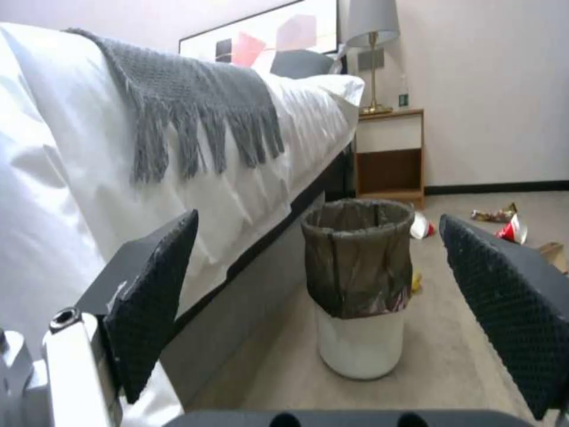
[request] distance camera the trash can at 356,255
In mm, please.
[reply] ~548 mm
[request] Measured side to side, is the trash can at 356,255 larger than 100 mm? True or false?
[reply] true
